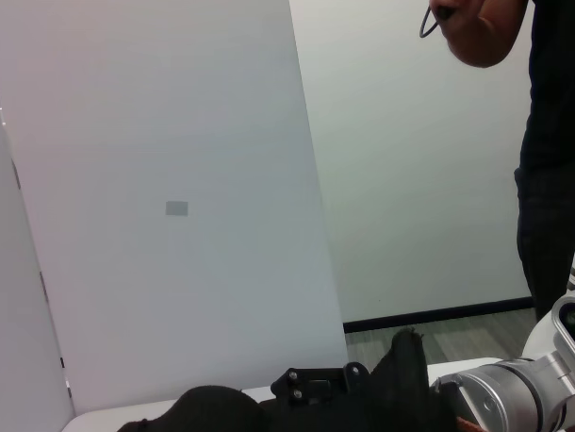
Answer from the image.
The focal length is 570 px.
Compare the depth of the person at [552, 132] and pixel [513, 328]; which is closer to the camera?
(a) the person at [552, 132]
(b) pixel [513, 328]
a
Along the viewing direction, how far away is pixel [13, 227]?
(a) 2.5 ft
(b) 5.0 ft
a
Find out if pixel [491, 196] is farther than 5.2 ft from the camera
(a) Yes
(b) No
a
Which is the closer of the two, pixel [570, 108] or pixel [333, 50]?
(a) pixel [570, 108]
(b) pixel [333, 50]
a
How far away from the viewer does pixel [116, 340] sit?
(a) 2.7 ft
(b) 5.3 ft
a
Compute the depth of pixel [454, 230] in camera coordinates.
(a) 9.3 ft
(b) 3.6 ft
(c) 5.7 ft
a
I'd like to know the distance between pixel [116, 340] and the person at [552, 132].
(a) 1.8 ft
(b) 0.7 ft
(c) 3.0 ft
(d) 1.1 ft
c
